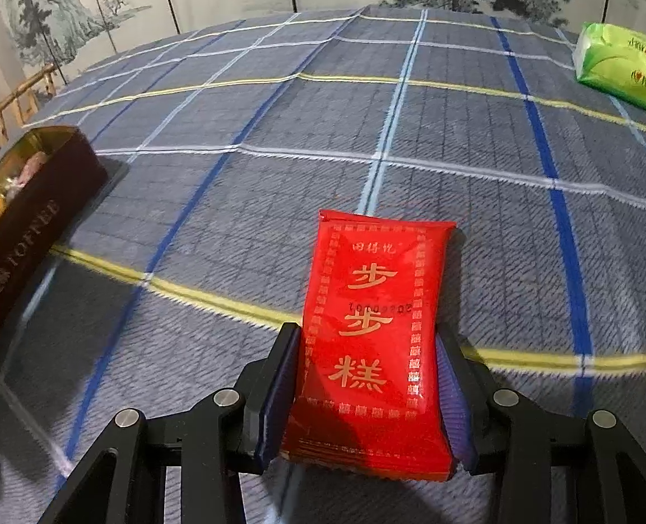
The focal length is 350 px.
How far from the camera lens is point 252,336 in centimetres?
14.2

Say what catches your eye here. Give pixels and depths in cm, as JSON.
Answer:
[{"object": "red rice-cake packet", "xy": [374, 339], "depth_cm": 11.2}, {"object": "green pack", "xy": [633, 73], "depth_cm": 18.1}, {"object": "desk", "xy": [474, 131], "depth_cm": 19.9}]

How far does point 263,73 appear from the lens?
0.30 metres

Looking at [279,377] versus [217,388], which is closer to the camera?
[279,377]

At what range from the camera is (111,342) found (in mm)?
150

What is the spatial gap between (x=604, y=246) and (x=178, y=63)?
515 mm

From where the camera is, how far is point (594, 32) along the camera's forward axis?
0.646 feet

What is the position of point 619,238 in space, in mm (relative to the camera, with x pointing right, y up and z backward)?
(156, 10, -133)

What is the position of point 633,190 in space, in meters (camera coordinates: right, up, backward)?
(0.195, 0.043, -0.149)

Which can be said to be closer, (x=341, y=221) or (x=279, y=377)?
(x=279, y=377)

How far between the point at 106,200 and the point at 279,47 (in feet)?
0.87

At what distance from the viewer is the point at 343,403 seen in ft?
0.35

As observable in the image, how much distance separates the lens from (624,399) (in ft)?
0.30

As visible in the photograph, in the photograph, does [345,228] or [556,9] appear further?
[556,9]

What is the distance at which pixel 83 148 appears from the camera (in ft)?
0.69

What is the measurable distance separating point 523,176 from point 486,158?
0.082ft

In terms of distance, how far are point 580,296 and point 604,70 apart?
25.2cm

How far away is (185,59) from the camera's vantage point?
39.9cm
